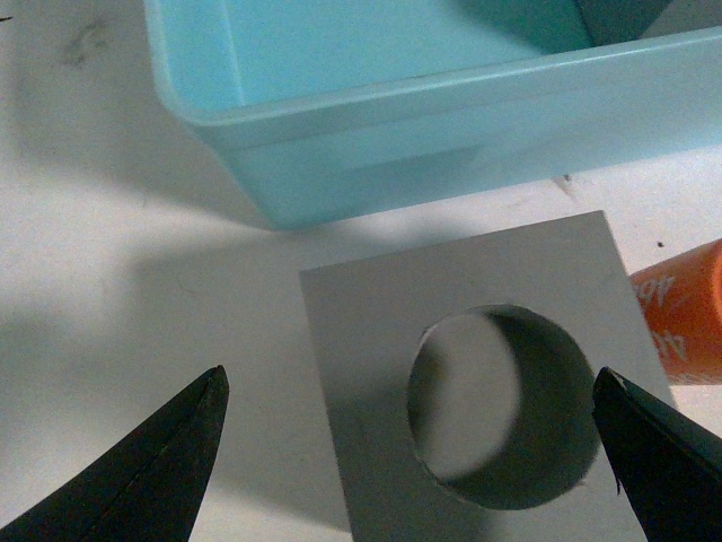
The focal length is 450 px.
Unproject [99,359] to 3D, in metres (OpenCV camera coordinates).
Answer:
(-0.110, 0.034, 0.189)

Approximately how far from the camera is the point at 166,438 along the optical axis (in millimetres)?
75

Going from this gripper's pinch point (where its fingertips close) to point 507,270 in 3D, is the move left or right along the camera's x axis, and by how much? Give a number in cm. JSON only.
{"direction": "right", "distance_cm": 3.1}

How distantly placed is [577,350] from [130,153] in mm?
206

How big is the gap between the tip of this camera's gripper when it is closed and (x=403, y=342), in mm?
14

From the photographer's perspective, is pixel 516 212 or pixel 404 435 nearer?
pixel 404 435

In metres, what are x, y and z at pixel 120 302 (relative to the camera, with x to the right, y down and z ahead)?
(-0.105, 0.010, 0.195)

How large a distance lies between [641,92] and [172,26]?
136mm

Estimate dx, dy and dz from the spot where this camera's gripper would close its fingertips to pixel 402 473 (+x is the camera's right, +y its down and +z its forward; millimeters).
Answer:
(1, 25, 5)

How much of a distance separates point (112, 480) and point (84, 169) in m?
0.19

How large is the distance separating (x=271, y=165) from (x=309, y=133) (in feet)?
0.06

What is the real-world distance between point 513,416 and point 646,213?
15.1cm

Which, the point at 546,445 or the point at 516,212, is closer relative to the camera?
the point at 546,445

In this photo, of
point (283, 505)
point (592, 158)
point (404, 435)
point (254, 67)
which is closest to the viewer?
point (404, 435)

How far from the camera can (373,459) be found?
4.24 inches

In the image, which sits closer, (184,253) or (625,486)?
(625,486)

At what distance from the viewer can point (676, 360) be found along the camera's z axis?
0.14 meters

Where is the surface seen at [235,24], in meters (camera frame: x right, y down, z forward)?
(-0.064, -0.130, 0.229)

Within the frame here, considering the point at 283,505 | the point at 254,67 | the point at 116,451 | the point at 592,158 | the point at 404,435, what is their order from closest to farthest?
the point at 116,451, the point at 404,435, the point at 283,505, the point at 592,158, the point at 254,67

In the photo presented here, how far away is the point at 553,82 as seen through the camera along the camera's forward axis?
0.386 feet

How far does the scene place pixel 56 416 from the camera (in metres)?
0.18

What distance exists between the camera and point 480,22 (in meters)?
0.24

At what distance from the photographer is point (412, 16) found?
23.8 centimetres

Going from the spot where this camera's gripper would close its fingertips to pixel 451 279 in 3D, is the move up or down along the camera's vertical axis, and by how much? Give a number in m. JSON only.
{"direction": "up", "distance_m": 0.021}

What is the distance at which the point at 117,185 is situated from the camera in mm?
208

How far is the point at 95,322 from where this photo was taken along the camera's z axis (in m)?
0.19

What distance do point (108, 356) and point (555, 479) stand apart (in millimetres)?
174
